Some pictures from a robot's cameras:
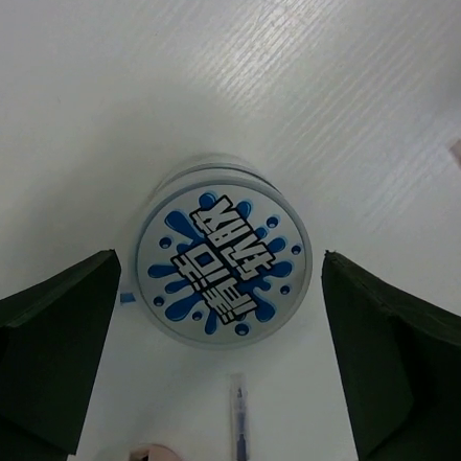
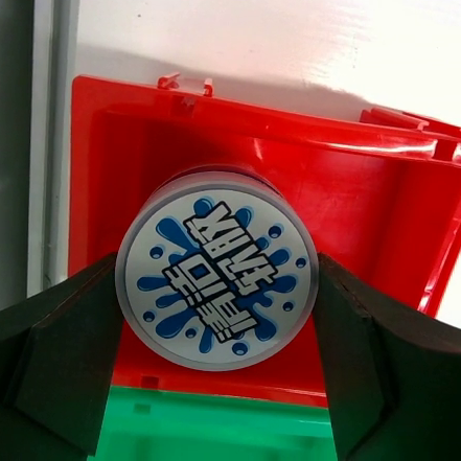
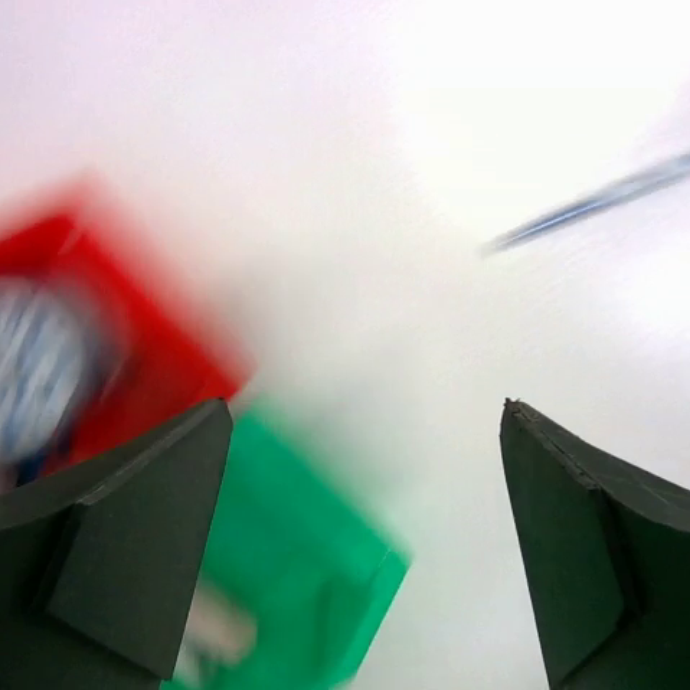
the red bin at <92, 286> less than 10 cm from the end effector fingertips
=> No
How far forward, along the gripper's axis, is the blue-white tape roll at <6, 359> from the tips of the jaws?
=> About 6.0 cm
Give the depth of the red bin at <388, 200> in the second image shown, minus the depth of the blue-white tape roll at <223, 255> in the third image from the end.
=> 8.4 cm
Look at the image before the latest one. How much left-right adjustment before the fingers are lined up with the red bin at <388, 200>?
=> Right 9.1 cm
